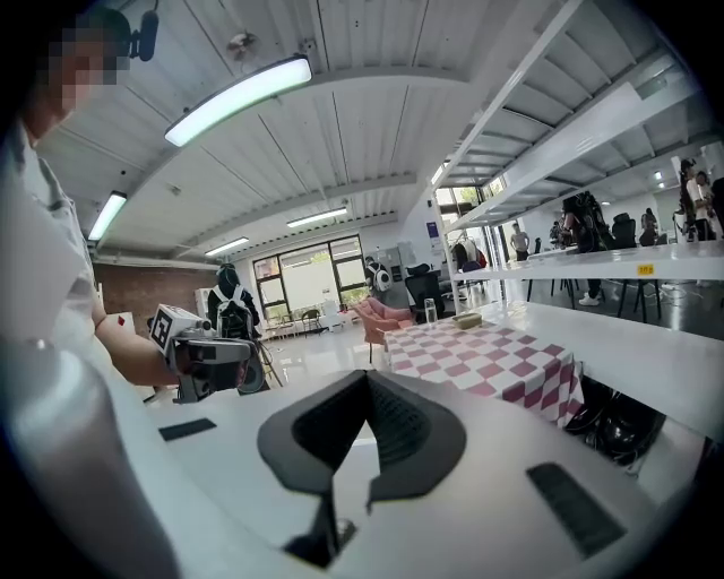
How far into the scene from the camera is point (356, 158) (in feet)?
7.001

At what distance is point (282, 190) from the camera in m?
2.468

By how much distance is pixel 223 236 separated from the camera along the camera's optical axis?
3.258m

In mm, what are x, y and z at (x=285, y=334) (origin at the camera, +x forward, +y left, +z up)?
(4545, 2259, -1302)

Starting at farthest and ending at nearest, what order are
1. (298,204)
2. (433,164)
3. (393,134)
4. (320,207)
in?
(320,207), (298,204), (433,164), (393,134)

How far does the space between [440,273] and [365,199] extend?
8.705ft

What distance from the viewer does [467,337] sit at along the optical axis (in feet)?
2.453

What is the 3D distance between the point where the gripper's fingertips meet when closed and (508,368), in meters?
0.609

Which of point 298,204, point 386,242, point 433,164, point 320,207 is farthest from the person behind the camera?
point 386,242

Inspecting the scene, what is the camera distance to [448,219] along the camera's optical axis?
485.4 centimetres

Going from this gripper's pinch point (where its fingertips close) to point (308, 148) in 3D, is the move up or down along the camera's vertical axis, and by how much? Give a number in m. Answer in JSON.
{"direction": "up", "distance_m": 1.801}

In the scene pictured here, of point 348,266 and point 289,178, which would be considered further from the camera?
point 348,266

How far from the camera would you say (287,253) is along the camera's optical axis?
4.673 m

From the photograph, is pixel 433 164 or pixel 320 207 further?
pixel 320 207

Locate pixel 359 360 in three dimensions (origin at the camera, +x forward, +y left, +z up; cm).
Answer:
(252.9, 8.8, -110.8)

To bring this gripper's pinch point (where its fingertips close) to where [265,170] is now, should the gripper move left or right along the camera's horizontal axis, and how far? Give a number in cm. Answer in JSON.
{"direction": "left", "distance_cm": 134.9}

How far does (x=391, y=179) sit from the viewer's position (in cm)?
274.6

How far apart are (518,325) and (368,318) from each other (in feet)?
5.526

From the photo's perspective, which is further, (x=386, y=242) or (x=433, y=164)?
(x=386, y=242)

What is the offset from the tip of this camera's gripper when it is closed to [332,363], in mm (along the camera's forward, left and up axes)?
(2452, 513, -1136)

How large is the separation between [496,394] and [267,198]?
3523mm

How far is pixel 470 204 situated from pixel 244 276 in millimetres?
7452

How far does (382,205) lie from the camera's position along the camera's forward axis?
398.6 centimetres

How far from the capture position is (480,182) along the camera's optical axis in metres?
1.335

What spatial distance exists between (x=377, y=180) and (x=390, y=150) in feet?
2.324

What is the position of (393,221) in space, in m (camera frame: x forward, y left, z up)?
(4.590, -0.793, 1.900)

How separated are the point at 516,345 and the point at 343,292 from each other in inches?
169.49
